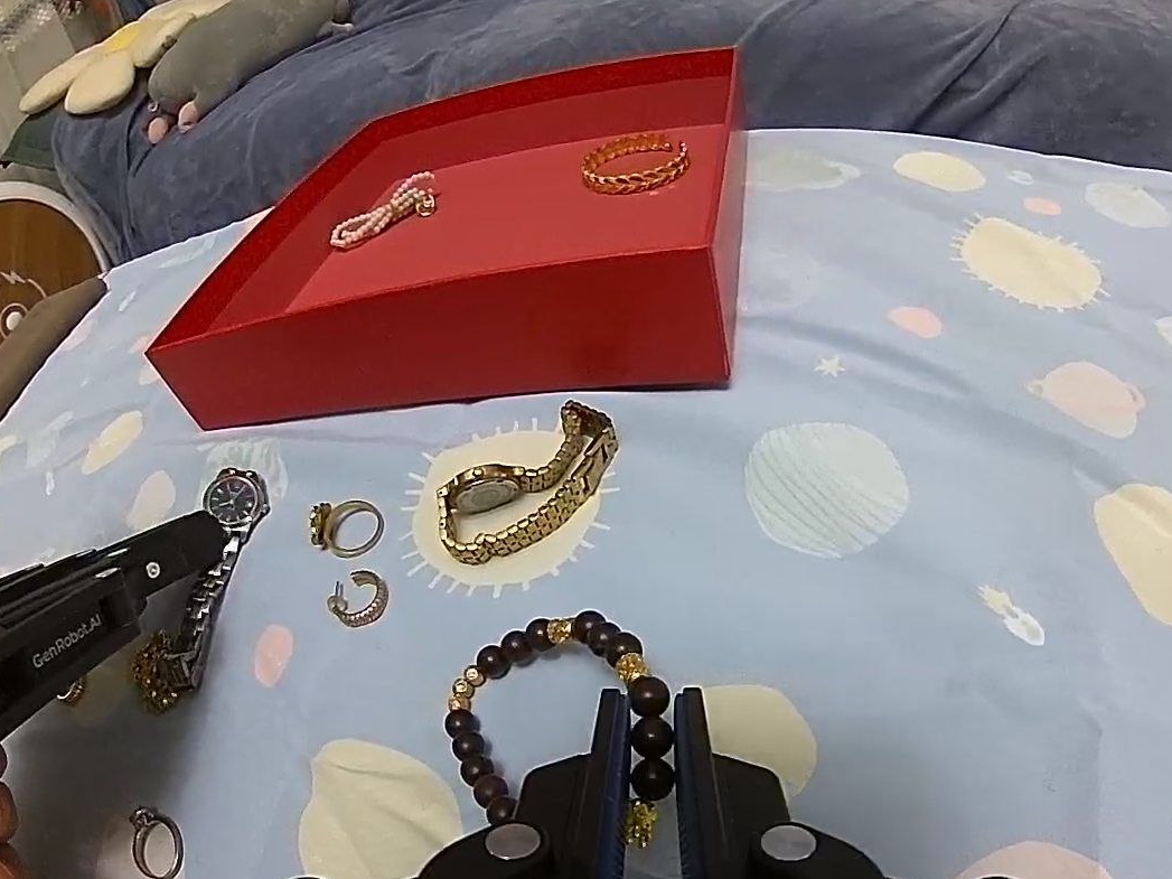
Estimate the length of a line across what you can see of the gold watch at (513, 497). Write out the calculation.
Physical size ≈ 6.1 cm
Edges: (444, 543), (615, 431)
Apparent size = sqrt((615 - 444)^2 + (543 - 431)^2) = 204 px
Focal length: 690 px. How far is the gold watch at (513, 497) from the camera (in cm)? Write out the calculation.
Distance from the camera = focal length * physical size / apparent size = 690 * 6.1 / 204 = 20.6 cm
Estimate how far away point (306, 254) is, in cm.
32.6
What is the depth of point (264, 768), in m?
0.16
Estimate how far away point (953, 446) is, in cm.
18.9
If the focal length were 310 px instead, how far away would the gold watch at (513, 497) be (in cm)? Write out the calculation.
Distance from the camera = focal length * physical size / apparent size = 310 * 6.1 / 204 = 9.3 cm
